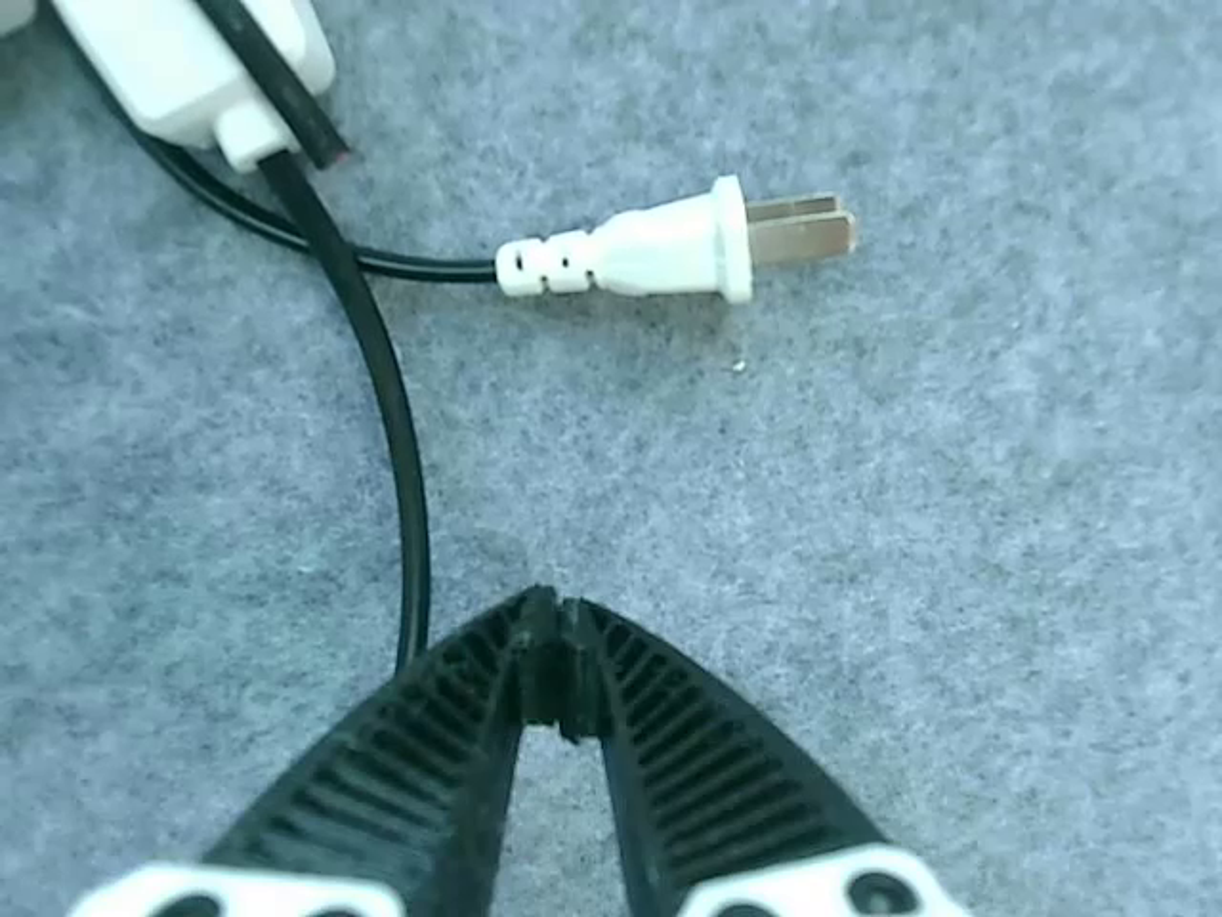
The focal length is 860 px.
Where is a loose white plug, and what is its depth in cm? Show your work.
Pixel: (659, 249)
Edge pixels: (553, 235), (854, 243)
Size in the image = sqrt((854 - 553)^2 + (243 - 235)^2) = 301 px
Actual size: about 4.7 cm
Distance from the camera = focal length * actual size / size in the image = 860 * 4.7 / 301 = 13.4 cm
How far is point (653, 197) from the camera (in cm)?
14.6
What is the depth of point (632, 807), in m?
0.087
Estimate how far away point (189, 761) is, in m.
0.157
